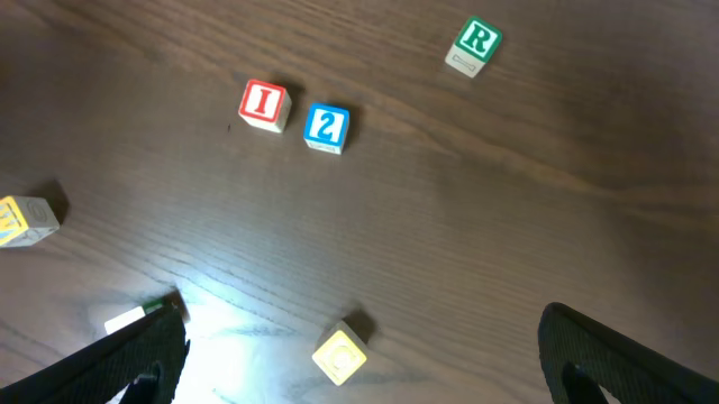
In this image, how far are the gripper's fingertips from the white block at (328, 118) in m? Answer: 0.209
